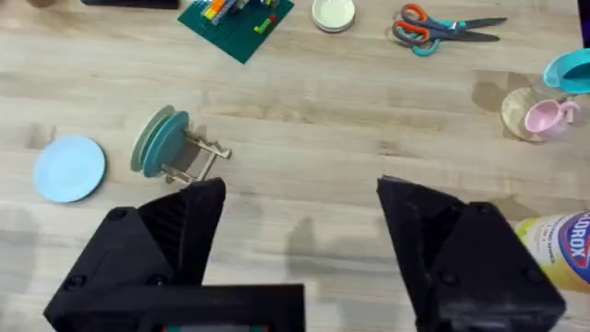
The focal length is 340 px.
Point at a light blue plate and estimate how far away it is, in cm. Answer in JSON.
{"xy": [70, 164], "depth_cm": 56.7}
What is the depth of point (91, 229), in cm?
54.5
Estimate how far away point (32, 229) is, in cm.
54.4
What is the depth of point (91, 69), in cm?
61.7
